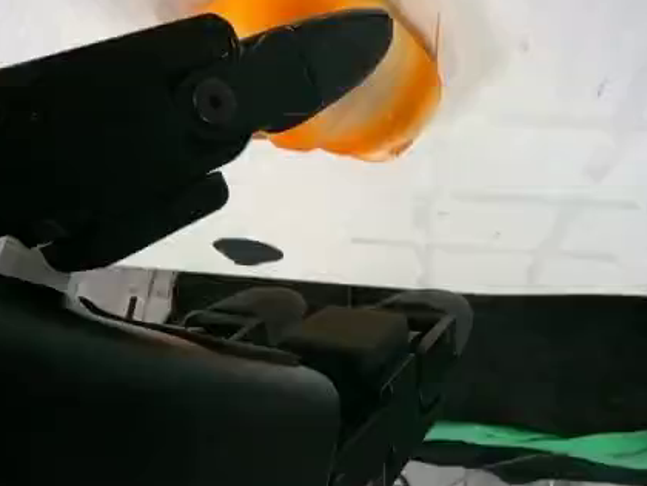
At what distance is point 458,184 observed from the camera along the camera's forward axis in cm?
34.2

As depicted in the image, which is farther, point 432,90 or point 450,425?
point 450,425

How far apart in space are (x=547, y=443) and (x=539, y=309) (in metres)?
0.187

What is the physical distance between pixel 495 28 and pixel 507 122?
0.220 feet

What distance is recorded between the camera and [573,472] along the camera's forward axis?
43.61 inches

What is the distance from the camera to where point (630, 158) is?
0.942 ft

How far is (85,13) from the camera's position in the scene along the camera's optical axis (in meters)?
0.239

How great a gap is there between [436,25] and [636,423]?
2.422 ft

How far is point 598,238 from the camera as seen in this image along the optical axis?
39.0 centimetres

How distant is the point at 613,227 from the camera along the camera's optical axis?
370 mm

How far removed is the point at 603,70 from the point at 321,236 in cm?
26.6

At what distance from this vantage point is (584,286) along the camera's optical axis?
48.9 centimetres

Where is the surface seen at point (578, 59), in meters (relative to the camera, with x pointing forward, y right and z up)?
(0.222, 0.096, 0.069)

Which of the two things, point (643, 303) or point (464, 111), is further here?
point (643, 303)

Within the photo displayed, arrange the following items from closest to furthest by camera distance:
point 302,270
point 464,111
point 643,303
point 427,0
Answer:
point 427,0 → point 464,111 → point 302,270 → point 643,303

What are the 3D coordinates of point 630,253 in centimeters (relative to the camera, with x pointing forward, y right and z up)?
(40.9, 21.3, -0.8)

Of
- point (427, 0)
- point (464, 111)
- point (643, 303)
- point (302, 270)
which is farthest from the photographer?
point (643, 303)

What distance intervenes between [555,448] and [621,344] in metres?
0.176

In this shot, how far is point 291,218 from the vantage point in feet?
1.417

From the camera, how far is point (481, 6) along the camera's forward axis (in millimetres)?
203

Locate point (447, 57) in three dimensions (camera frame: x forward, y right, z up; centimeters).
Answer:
(23.3, 4.8, 7.2)

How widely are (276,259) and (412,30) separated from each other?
336 millimetres

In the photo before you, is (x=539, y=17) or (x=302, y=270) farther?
(x=302, y=270)
